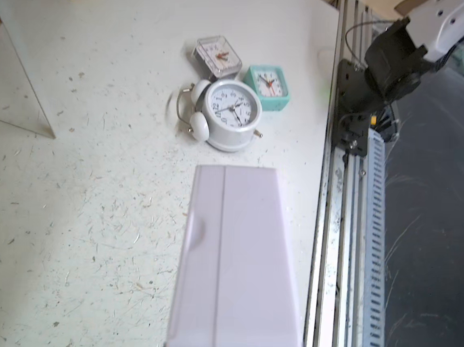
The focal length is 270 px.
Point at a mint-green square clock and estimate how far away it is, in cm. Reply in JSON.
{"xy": [265, 79], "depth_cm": 42.4}
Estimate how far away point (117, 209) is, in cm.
31.3
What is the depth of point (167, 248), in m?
0.319
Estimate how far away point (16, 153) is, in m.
0.294
